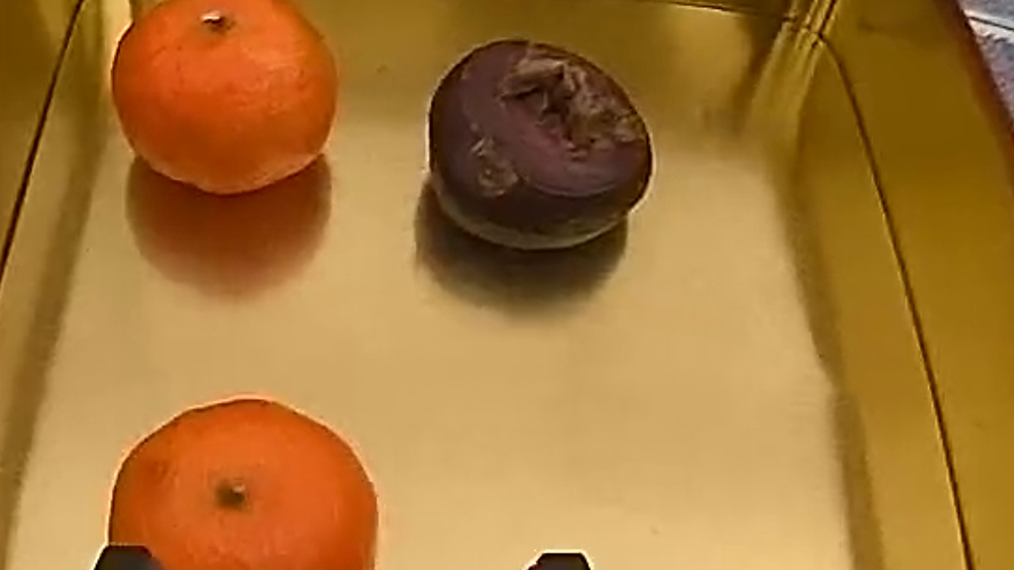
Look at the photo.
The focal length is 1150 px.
- Asked which side of the dark brown fruit seen at (535, 134) the tangerine seen at (242, 497) is on, which answer would be a lie, left or right?
- Right.
- Starting from the middle of the photo, should the arm slide right or left to avoid the tangerine seen at (242, 497)?
- Right.
- With y measured upward from the image's bottom edge, which of the tangerine seen at (242, 497) or the dark brown fruit seen at (535, 134) comes first when sorting by y ascending?
- The tangerine.
